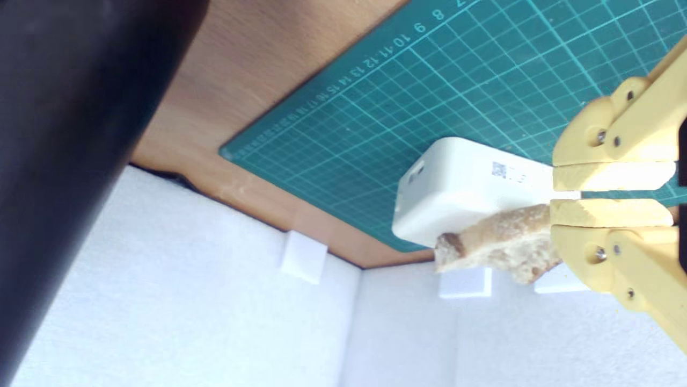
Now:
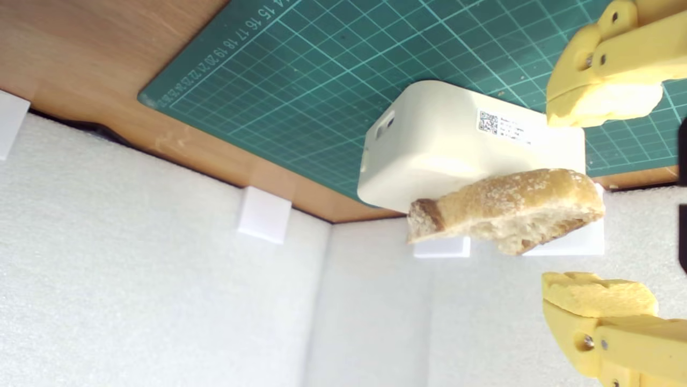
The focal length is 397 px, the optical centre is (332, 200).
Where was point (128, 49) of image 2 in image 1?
[221, 114]
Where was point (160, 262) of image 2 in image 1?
[215, 294]
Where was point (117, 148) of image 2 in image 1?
[189, 194]
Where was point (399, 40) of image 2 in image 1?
[428, 107]
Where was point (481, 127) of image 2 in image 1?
[493, 173]
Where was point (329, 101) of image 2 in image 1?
[372, 154]
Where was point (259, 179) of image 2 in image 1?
[301, 224]
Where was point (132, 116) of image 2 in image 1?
[208, 167]
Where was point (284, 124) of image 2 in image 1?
[332, 173]
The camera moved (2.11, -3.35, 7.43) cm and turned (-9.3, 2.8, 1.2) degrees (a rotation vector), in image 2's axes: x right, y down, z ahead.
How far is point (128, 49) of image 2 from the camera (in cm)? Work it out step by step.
Match in image 1: (221, 114)
Lens distortion: small
With the camera's turn undone = (221, 114) rotated by (9.3, -2.8, -1.2) degrees = (191, 44)
Shift in x = 191 - 128 = 63 px
Pixels from centre = 191 - 332 = -141 px
Depth = (focal length * move right - pixels from centre * move ahead) / shift = (397 * 2.11 - (-141) * 7.43) / 63 = (837.67 - (-1047.63)) / 63 = 1885.3 / 63 = 29.9 cm
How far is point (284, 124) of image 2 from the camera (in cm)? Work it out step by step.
Match in image 1: (332, 173)
Lens distortion: small
With the camera's turn undone = (332, 173) rotated by (9.3, -2.8, -1.2) degrees = (311, 107)
Shift in x = 311 - 284 = 27 px
Pixels from centre = 311 - 332 = -21 px
Depth = (focal length * move right - pixels from centre * move ahead) / shift = (397 * 2.11 - (-21) * 7.43) / 27 = (837.67 - (-156.03)) / 27 = 993.7 / 27 = 36.8 cm
